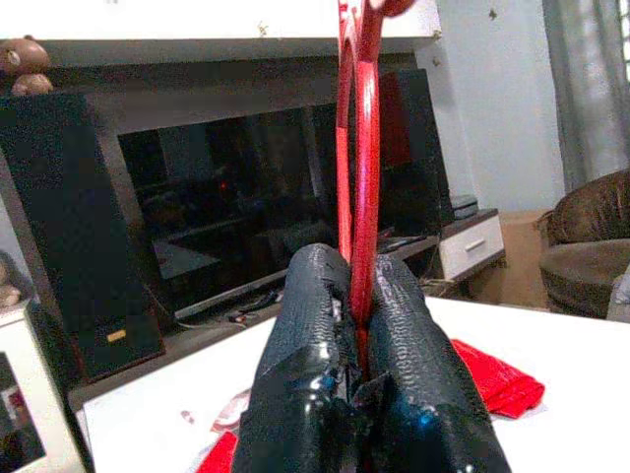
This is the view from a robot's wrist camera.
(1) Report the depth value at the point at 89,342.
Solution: 36.5 inches
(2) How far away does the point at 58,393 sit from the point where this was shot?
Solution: 36.1 inches
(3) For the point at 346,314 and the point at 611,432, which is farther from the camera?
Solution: The point at 611,432
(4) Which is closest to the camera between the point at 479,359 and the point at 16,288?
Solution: The point at 479,359
